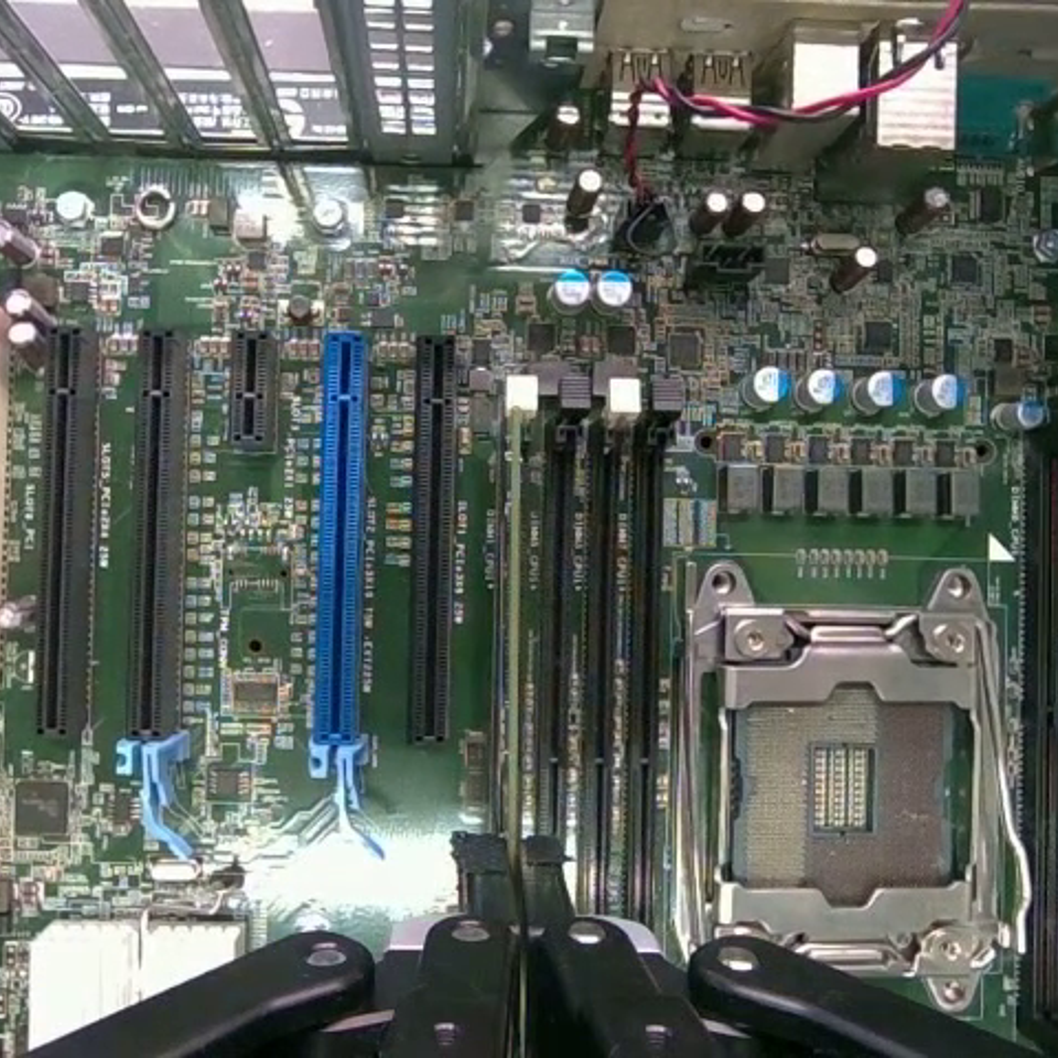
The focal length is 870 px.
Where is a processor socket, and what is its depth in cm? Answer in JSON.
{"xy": [847, 761], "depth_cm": 19.9}
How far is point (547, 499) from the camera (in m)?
0.198
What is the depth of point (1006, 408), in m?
0.203
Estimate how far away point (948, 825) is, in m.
0.200
